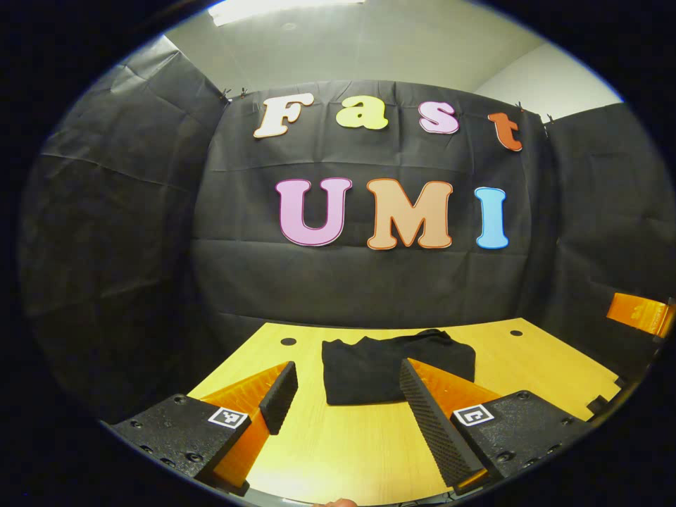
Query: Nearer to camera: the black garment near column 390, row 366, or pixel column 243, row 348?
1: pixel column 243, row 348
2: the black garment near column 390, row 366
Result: 2
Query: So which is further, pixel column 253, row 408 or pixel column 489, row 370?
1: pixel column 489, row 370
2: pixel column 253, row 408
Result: 1
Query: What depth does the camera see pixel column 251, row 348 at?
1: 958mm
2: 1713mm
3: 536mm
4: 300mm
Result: 3
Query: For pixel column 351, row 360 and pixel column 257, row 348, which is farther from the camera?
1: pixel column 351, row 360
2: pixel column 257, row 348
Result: 2
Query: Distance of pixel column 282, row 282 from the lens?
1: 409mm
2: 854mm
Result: 2
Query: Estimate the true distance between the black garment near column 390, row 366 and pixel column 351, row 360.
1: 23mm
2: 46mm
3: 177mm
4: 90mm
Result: 4
